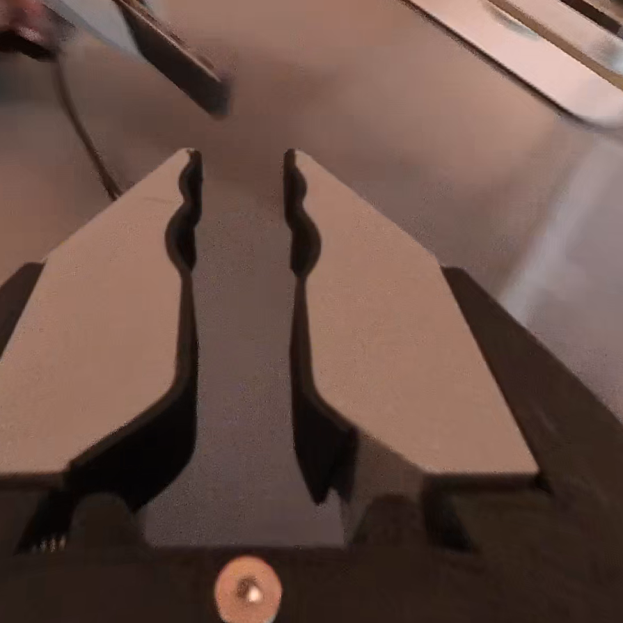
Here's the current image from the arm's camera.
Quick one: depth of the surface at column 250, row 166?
36.0 centimetres
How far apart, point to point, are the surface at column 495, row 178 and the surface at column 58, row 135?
29.7 centimetres
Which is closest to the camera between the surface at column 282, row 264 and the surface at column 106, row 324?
the surface at column 106, row 324
